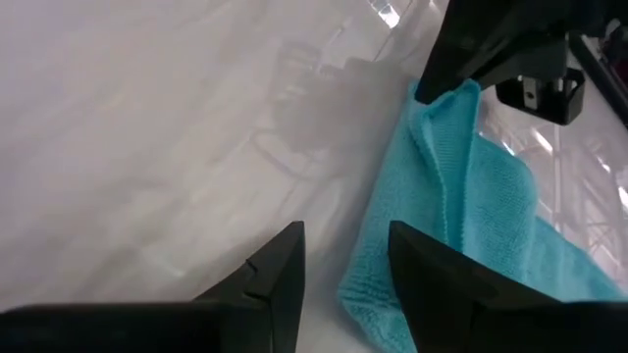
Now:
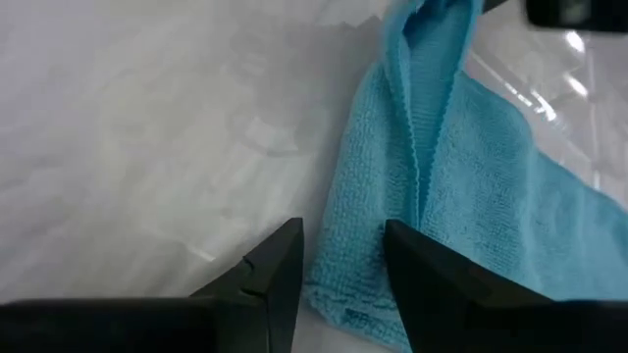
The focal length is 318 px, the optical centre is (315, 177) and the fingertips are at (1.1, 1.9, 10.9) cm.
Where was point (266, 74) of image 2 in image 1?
[304, 114]
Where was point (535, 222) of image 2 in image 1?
[527, 270]
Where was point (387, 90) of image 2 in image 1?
[414, 144]
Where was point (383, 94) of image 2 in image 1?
[412, 145]
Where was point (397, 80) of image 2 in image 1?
[422, 139]
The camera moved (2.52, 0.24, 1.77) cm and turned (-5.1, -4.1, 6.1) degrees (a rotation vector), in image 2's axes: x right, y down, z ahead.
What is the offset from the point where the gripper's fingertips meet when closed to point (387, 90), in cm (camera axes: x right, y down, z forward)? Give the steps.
Same point in image 1: (414, 144)
Lens distortion: small
With the camera's turn undone = (414, 144) rotated by (5.1, 4.1, -6.1) degrees = (435, 102)
Parallax in x = 435 - 387 = 48 px
Pixels from centre = 435 - 315 = 120 px
Depth = (focal length * move right - pixels from centre * move ahead) / parallax = (318 * 2.52 - 120 * 1.77) / 48 = (801.36 - 212.4) / 48 = 588.96 / 48 = 12.3 cm
Right of the camera = (x - centre x) * depth / focal length = (387 - 315) * 12.3 / 318 = 2.8 cm
Down from the camera = (y - centre y) * depth / focal length = (90 - 177) * 12.3 / 318 = -3.4 cm
From the fingertips = (right, down, depth) - fingertips = (2.8, -3.4, 12.3) - (1.1, 1.9, 10.9) = (1.7, -5.3, 1.4) cm
Is that point where the fingertips would close? no
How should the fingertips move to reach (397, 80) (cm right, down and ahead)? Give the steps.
Same point in image 1: (422, 139)
Lens distortion: small
With the camera's turn undone = (422, 139) rotated by (5.1, 4.1, -6.1) degrees = (444, 96)
Parallax in x = 444 - 397 = 47 px
Pixels from centre = 444 - 315 = 129 px
Depth = (focal length * move right - pixels from centre * move ahead) / parallax = (318 * 2.52 - 129 * 1.77) / 47 = (801.36 - 228.33) / 47 = 573.03 / 47 = 12.2 cm
Right of the camera = (x - centre x) * depth / focal length = (397 - 315) * 12.2 / 318 = 3.1 cm
Down from the camera = (y - centre y) * depth / focal length = (80 - 177) * 12.2 / 318 = -3.7 cm
From the fingertips = (right, down, depth) - fingertips = (3.1, -3.7, 12.2) - (1.1, 1.9, 10.9) = (2.0, -5.6, 1.3) cm
Is that point where the fingertips would close? no
